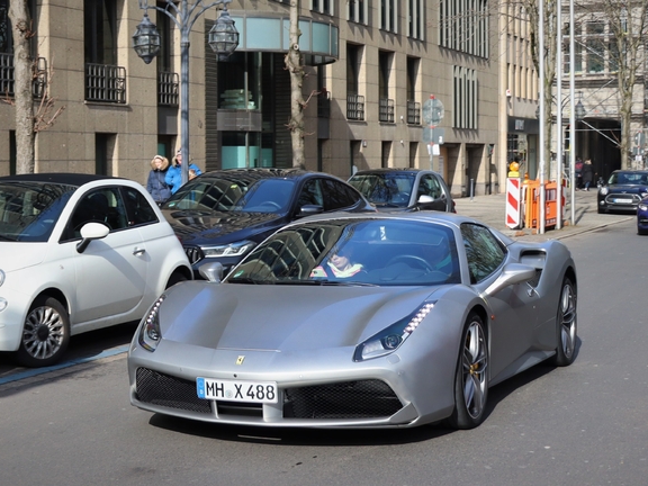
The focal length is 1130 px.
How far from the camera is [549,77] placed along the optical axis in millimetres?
35274

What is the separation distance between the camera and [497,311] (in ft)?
23.8

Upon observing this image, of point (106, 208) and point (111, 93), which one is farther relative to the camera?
point (111, 93)

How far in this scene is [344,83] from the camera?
40187mm

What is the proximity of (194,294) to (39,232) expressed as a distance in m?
3.05

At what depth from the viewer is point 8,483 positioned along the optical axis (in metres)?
5.52

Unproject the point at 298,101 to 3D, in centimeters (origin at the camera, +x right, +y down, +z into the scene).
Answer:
(-55, -308, 2467)

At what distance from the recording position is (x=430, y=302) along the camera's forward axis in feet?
21.2

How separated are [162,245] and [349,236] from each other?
3.81 m

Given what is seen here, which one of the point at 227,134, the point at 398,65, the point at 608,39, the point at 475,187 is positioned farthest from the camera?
the point at 608,39

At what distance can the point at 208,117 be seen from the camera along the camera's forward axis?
31.9 m

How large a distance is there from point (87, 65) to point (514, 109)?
3894 centimetres

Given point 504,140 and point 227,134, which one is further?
point 504,140

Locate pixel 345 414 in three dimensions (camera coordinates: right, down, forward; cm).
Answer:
(12, 91, 598)

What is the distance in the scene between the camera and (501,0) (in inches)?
2154

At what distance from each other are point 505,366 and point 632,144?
57.4 metres

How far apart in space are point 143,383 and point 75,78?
20937 mm

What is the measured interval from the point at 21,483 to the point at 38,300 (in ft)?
12.3

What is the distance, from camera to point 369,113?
4240cm

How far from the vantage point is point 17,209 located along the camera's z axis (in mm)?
9807

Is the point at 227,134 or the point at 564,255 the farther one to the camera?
the point at 227,134

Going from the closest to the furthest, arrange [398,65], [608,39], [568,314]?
[568,314] < [398,65] < [608,39]

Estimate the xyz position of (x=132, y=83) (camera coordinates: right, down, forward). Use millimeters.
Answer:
(-4778, -3966, 28208)
